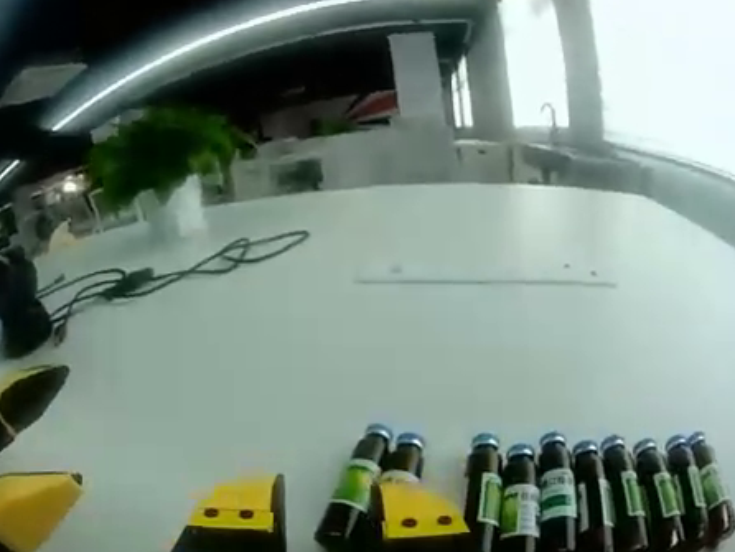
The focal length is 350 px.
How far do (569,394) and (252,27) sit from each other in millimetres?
4745

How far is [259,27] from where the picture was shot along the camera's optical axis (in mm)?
3413

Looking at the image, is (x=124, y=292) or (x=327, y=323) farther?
(x=124, y=292)

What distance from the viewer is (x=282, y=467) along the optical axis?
0.540ft

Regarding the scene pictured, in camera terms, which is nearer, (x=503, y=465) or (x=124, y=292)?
(x=503, y=465)

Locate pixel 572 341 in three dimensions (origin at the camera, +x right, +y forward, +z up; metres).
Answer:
(0.164, 0.240, -0.048)

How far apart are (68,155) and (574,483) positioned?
652.2 centimetres

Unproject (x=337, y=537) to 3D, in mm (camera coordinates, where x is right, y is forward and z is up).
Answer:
(-10, 113, -107)

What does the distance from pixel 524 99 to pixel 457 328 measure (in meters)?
3.52

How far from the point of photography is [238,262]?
1.545ft

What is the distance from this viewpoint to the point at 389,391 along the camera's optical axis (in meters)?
0.22

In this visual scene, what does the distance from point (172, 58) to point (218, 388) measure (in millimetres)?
4998

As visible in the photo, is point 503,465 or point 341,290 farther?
point 341,290

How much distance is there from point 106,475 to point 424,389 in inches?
8.63

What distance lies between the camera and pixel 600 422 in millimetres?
162

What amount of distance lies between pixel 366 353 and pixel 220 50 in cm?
499.6

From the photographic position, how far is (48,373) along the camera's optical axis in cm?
12.3

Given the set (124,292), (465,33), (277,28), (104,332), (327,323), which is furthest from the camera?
(465,33)

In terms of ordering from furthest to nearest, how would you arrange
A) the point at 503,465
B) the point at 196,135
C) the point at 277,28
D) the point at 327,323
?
the point at 277,28
the point at 196,135
the point at 327,323
the point at 503,465

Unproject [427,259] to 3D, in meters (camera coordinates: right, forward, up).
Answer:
(0.072, 0.414, 0.020)

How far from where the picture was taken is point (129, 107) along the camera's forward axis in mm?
4094

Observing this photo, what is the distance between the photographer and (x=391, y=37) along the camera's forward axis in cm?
414.6

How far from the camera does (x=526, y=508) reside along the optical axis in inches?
4.35
